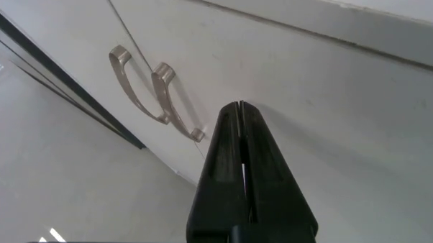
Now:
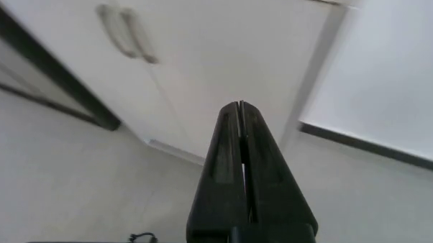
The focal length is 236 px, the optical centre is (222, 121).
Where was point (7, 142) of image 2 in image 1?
[37, 145]
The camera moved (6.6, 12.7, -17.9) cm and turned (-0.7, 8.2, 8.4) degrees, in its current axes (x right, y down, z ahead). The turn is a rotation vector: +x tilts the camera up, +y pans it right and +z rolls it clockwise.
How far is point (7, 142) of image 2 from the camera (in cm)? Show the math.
Same point in image 1: (37, 145)
Lens distortion: small
With the camera's turn undone = (37, 145) rotated by (0.7, -8.2, -8.4) degrees = (-18, 178)
Disparity in y = 178 - 142 = 36 px
Pixels from centre = 178 - 121 = 57 px
Depth = (focal length * move down - pixels from centre * move ahead) / disparity = (236 * 12.7 - 57 * (-17.9)) / 36 = (2997.2 - (-1020.3)) / 36 = 4017.5 / 36 = 111.6 cm
